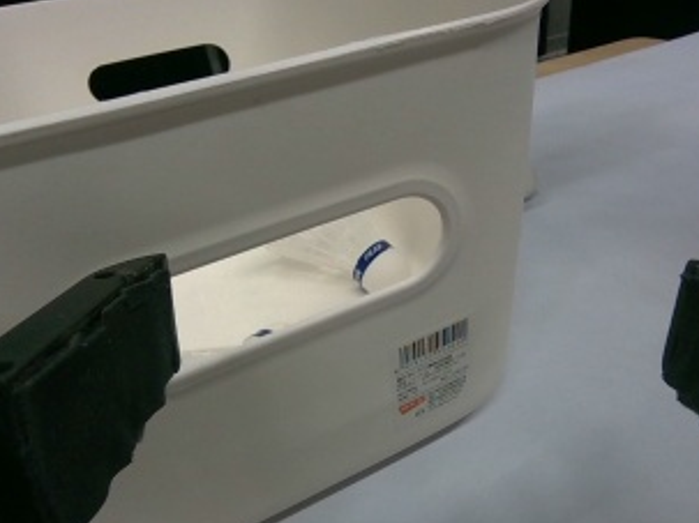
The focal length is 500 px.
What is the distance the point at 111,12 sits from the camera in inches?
11.31

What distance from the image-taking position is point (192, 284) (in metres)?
0.292

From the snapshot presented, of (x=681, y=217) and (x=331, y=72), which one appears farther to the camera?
(x=681, y=217)

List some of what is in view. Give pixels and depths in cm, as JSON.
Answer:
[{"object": "white bin", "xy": [234, 176], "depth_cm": 10.3}]

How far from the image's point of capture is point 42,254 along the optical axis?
0.096 metres

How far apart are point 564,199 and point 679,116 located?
0.176 m

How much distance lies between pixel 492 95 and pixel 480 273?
0.178 ft

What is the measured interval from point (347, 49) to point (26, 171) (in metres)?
0.063

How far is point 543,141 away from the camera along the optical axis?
393 mm

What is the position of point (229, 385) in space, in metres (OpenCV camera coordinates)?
(-0.031, 0.032, 0.131)

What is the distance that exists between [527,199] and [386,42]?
0.806 feet

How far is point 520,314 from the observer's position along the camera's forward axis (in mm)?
240

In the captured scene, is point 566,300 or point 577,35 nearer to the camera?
point 566,300

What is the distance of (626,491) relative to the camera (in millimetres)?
164

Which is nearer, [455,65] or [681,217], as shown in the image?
[455,65]

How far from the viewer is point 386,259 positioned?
0.261 meters

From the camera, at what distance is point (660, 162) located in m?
0.343

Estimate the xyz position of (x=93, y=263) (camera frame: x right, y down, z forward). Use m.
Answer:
(-0.050, 0.000, 0.100)
